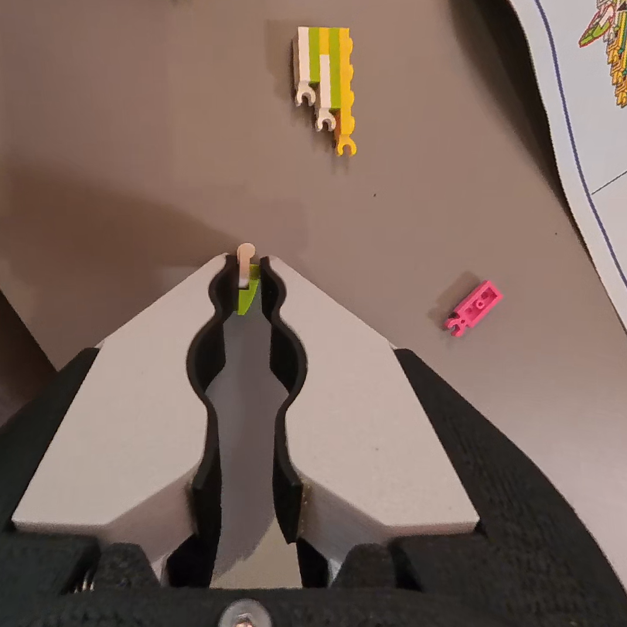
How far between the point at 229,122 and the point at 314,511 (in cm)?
12.2

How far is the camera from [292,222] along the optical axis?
15.7cm

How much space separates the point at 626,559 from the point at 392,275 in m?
0.149

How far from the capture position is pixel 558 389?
0.191 meters

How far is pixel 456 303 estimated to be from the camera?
176mm

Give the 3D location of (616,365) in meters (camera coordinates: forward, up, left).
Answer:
(0.196, -0.019, -0.111)

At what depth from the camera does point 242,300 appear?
0.495 ft

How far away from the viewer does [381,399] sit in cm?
8.7

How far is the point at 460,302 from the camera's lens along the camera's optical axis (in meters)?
0.174

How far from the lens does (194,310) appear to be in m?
0.105

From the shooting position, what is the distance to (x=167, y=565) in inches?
6.18

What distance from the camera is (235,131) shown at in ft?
0.489

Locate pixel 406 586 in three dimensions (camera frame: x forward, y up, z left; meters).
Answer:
(0.064, -0.035, -0.011)

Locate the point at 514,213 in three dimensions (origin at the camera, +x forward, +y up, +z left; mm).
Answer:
(178, 36, -69)
